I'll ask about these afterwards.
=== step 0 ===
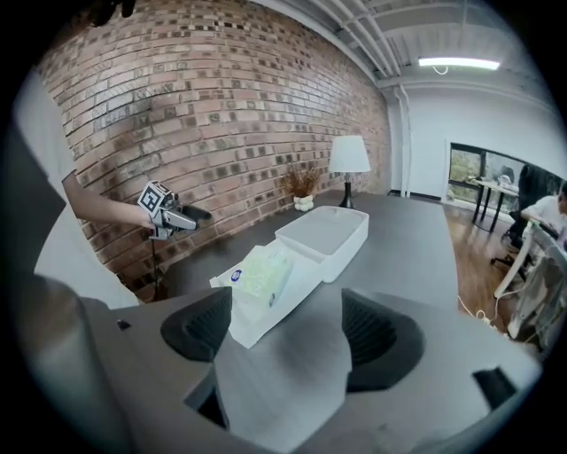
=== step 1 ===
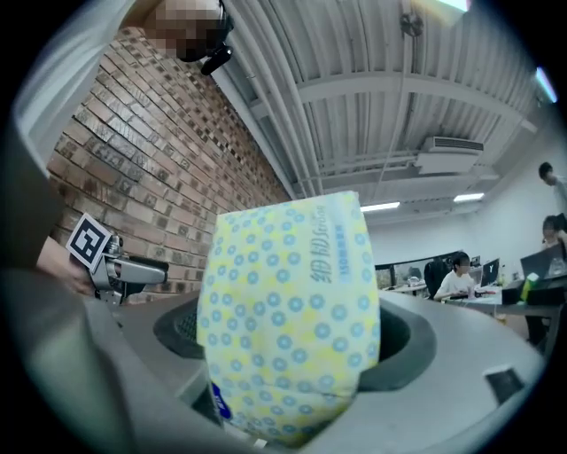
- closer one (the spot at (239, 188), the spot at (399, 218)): The spot at (239, 188).
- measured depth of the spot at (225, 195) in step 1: 78.7 cm.
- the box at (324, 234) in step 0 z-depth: 35.1 cm.
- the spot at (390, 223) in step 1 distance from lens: 291.3 cm.
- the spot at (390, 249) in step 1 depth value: 292.9 cm.
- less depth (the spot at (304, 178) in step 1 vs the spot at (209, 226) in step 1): The spot at (209, 226) in step 1.
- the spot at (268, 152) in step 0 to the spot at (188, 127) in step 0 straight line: 39.9 cm.
